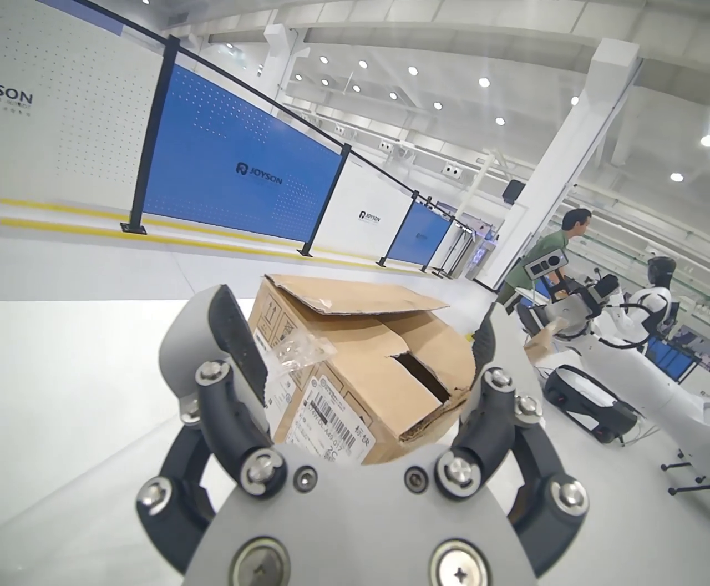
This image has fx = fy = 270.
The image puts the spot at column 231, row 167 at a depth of 6ft.
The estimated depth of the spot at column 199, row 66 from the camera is 5ft.
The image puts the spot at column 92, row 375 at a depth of 1ft.
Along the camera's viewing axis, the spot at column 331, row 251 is 10ft out.
